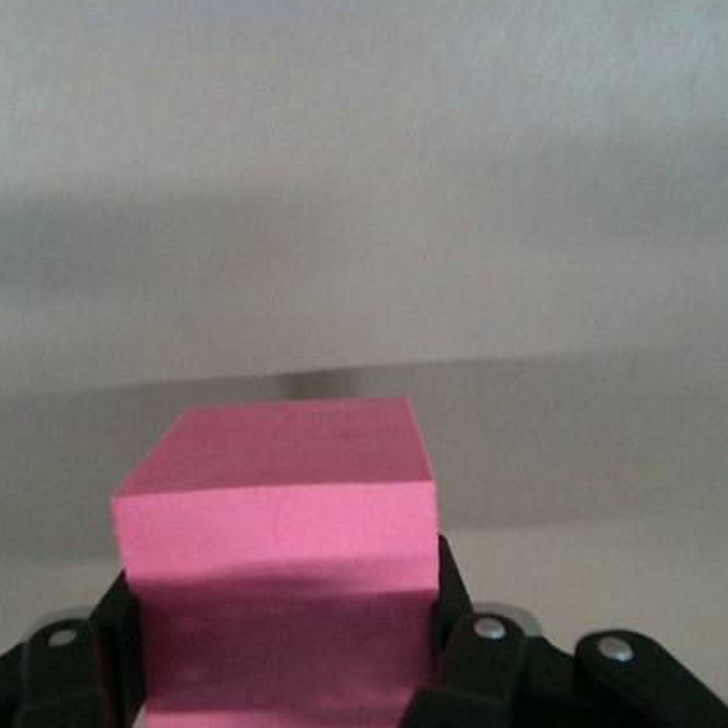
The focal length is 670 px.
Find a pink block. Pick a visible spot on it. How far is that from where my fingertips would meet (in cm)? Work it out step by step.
Where the fingertips would meet: pixel (295, 560), depth ≈ 16.4 cm
Pink block: pixel (276, 525), depth ≈ 11.5 cm
Ahead = object depth - fingertip depth = 11.5 - 16.4 = -4.9 cm
Right of the fingertips ≈ 0.0 cm
Down from the fingertips ≈ -2.4 cm
Total distance = √(ahead² + right² + down²) = √((-4.9)² + 0.0² + (-2.4)²) = 5.5 cm
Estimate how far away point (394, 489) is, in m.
0.114
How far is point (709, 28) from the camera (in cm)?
18.8
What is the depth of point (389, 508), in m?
0.114
